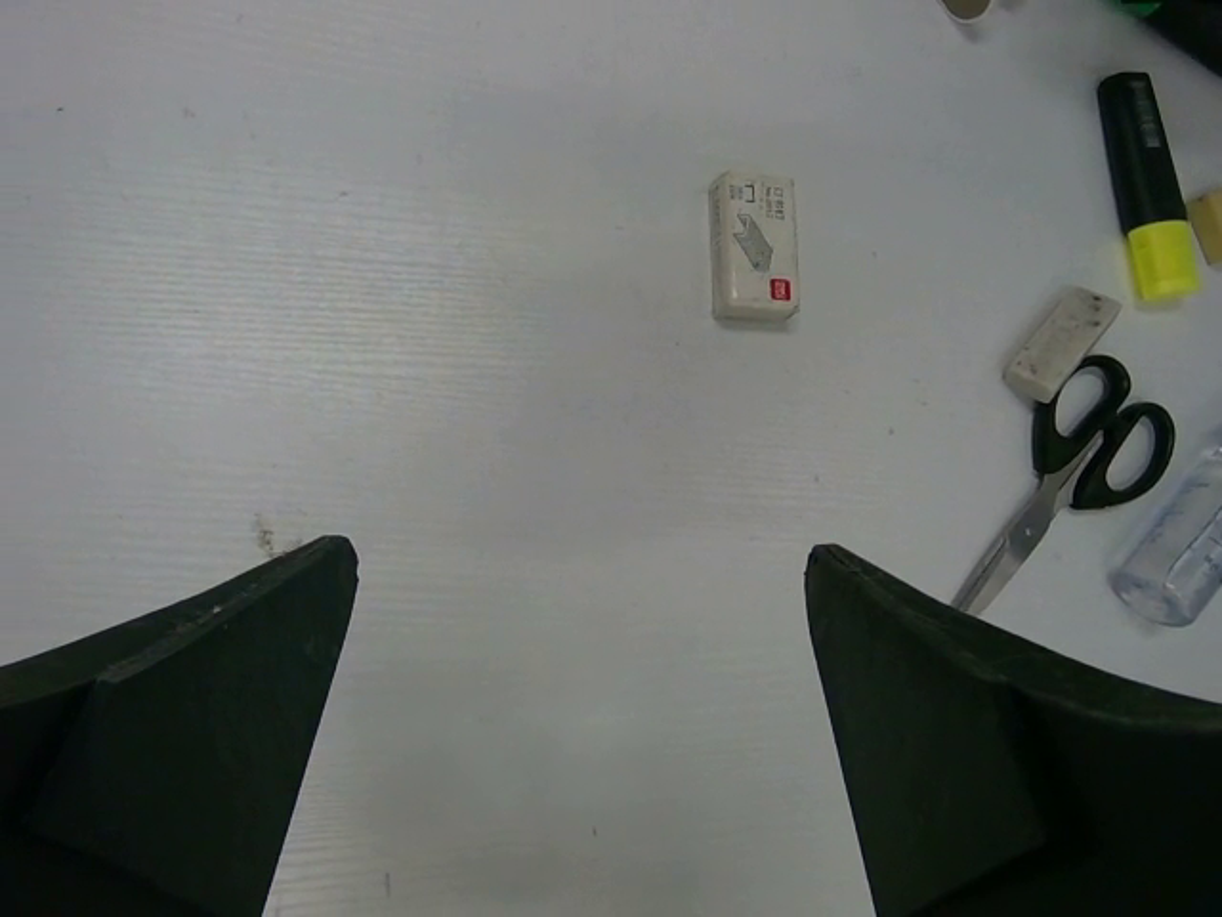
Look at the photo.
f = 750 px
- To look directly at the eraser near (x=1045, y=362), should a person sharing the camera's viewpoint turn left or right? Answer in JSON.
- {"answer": "right"}
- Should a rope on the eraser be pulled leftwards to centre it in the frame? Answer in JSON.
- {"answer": "yes"}
